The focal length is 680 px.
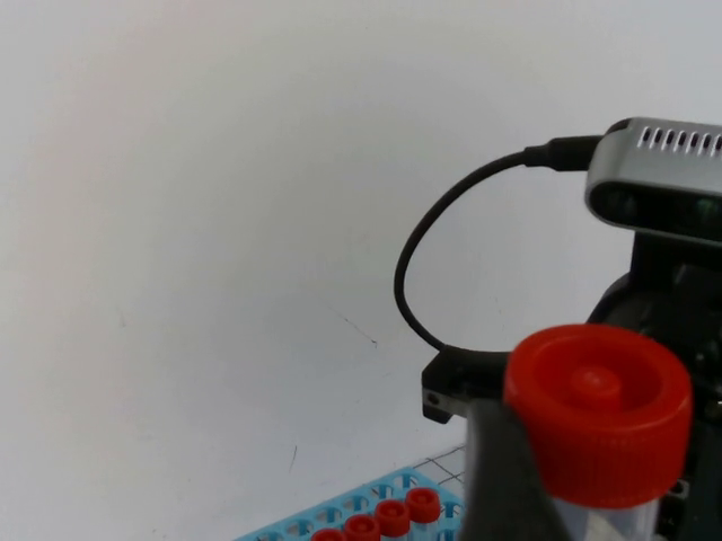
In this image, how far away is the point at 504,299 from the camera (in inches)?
32.41

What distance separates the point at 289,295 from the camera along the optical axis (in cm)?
65.8

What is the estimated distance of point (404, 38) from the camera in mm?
645

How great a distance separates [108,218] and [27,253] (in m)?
0.06

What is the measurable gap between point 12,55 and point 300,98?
0.743ft

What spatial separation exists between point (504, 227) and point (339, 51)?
0.29 meters

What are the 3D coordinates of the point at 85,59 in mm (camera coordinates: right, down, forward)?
(-204, -160, 506)

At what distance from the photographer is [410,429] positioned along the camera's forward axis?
80.1 centimetres

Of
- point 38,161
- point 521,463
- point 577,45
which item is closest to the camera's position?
point 521,463

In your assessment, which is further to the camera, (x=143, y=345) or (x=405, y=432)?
(x=405, y=432)

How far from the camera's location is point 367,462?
776 millimetres

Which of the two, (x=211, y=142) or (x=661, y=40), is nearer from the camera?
(x=211, y=142)

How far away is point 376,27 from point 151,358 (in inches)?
14.08

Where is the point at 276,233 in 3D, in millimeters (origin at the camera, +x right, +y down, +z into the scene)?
(-81, -41, 631)

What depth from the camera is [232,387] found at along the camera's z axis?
651 millimetres

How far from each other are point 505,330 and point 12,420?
0.54 meters

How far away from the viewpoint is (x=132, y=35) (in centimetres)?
51.9

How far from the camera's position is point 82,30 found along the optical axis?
50.0 centimetres

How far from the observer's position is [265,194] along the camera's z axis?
0.61 metres

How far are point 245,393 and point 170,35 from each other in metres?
0.33

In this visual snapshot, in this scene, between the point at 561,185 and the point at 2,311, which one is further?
the point at 561,185

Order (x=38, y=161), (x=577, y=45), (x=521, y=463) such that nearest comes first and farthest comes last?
1. (x=521, y=463)
2. (x=38, y=161)
3. (x=577, y=45)

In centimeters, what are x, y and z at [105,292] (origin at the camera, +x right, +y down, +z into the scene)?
(-21.0, 1.2, 55.9)
